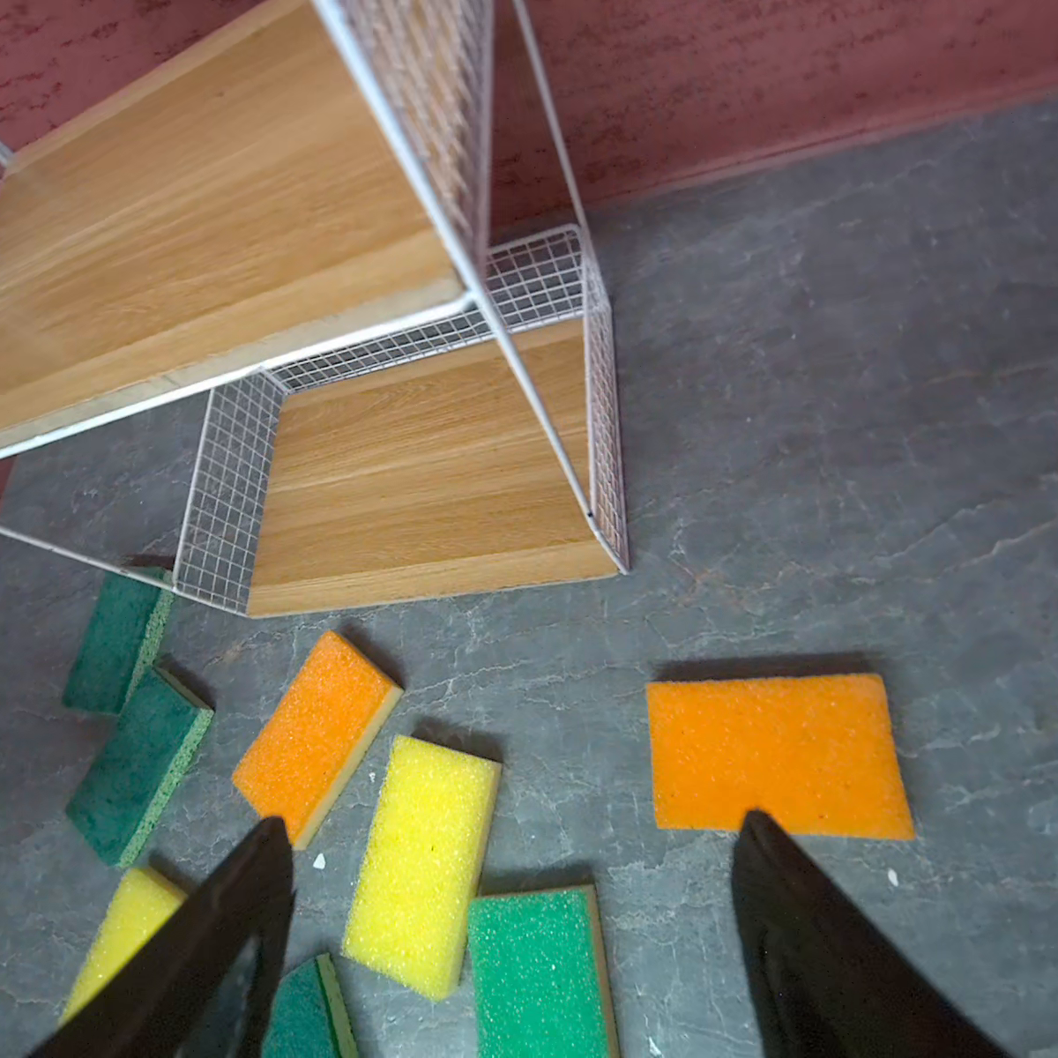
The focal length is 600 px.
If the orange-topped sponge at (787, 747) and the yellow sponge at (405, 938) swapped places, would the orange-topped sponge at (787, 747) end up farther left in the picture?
yes
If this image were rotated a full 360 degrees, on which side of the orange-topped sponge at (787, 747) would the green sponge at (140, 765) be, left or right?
left
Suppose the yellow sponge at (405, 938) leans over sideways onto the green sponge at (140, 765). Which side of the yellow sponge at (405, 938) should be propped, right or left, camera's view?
left
